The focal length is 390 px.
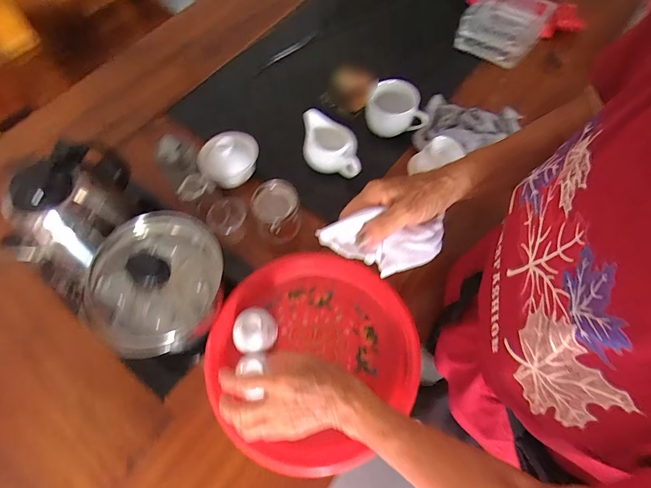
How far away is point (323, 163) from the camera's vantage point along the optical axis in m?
0.602

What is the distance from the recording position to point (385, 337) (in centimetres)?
50.5

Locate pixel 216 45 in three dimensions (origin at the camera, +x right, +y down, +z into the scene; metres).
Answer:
(-0.231, -0.420, 0.823)

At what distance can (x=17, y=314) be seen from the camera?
0.535 meters

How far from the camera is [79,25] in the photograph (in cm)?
114.2

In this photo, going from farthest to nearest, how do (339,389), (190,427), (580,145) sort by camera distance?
(190,427), (339,389), (580,145)

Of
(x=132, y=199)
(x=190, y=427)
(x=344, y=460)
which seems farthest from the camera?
(x=132, y=199)

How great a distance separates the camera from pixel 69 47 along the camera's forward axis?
3.920 feet

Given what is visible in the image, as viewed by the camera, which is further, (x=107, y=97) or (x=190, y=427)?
(x=107, y=97)

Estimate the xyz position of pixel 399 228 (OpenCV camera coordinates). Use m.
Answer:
(0.072, -0.016, 0.377)

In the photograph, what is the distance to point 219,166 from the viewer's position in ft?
1.862

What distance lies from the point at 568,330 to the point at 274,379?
258 millimetres

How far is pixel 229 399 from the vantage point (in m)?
0.394

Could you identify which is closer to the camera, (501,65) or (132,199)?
(132,199)

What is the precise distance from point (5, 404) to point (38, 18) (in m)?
1.112

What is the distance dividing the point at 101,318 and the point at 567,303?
1.527ft

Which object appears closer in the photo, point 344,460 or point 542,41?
point 344,460

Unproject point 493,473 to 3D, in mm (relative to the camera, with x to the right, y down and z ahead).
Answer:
(134, 184, 311)

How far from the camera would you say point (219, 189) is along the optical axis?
22.89 inches

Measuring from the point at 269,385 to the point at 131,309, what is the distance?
0.661 feet

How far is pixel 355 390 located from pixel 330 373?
3.0 cm

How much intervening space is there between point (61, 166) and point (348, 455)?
480mm

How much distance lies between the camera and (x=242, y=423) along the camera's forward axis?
38.7 cm
